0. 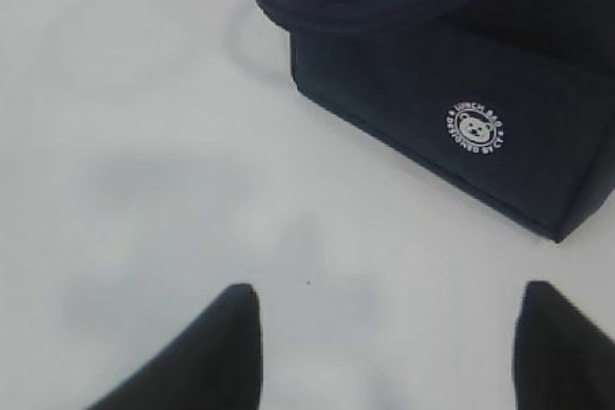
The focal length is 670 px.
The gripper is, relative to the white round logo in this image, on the left.
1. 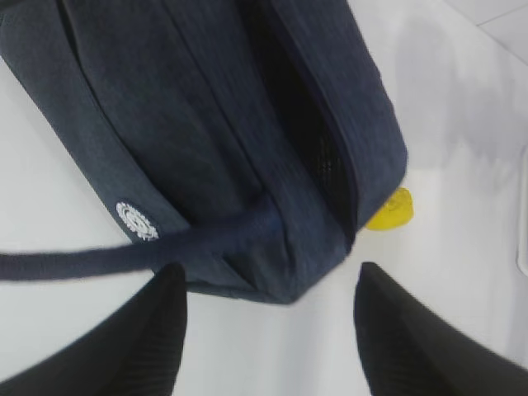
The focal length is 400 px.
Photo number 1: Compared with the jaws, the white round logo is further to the left in the image.
